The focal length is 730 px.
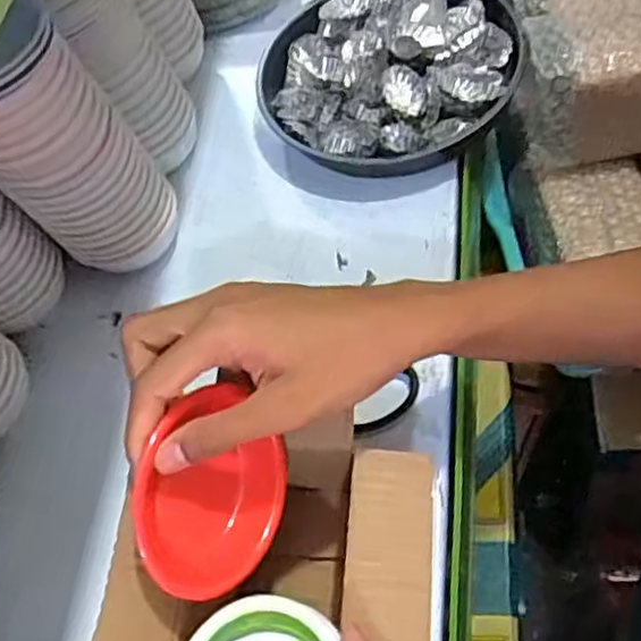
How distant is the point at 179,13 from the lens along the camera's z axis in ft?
2.071

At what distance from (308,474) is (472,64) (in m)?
0.343

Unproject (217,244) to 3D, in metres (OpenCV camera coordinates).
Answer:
(-0.077, -0.059, 0.578)

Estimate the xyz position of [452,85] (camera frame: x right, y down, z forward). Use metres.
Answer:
(0.104, -0.184, 0.564)

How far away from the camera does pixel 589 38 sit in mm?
511

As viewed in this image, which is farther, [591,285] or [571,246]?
[571,246]

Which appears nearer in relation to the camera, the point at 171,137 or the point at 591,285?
the point at 591,285

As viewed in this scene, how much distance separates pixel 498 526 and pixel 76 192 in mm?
382

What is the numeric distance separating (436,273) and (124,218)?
22.3cm

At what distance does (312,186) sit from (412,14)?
0.172 metres

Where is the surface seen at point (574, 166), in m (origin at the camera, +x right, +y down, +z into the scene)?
(0.205, -0.124, 0.568)

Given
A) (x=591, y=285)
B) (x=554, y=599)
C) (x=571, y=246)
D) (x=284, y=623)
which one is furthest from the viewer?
(x=554, y=599)

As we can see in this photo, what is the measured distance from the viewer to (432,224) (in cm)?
53.9

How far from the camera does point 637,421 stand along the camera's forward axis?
2.111 feet

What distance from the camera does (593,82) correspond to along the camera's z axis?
0.502 meters

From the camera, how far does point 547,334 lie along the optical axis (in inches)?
14.69

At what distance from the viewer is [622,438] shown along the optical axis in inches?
25.09

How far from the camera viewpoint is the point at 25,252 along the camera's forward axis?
1.739 ft

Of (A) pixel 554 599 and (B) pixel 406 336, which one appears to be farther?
(A) pixel 554 599

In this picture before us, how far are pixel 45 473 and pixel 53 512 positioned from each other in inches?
1.12

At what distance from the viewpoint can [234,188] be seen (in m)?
0.609

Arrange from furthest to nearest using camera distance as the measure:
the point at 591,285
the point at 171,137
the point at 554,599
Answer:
1. the point at 554,599
2. the point at 171,137
3. the point at 591,285

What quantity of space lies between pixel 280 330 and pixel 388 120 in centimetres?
29.0
